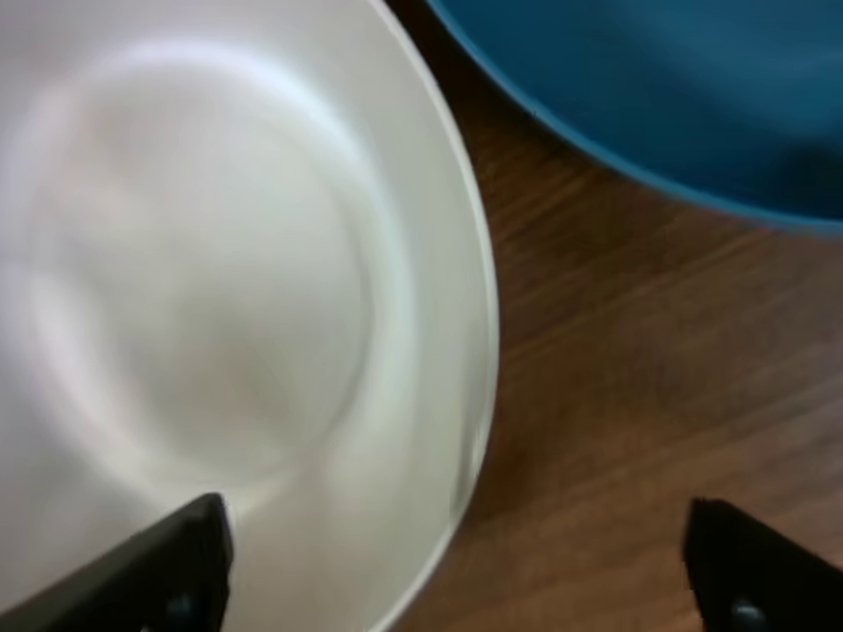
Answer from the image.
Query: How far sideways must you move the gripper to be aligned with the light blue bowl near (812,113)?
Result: 8.3 centimeters to the right, more or less.
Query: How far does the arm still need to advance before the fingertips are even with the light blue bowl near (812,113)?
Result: 7.6 centimeters more.
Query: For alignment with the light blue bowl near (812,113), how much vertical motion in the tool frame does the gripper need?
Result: Target offset 5.8 centimeters up.
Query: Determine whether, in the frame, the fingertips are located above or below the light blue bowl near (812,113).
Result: The fingertips appear below the light blue bowl near (812,113) in the frame.
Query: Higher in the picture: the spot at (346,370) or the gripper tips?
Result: In the picture, the spot at (346,370) appears higher than the gripper tips.
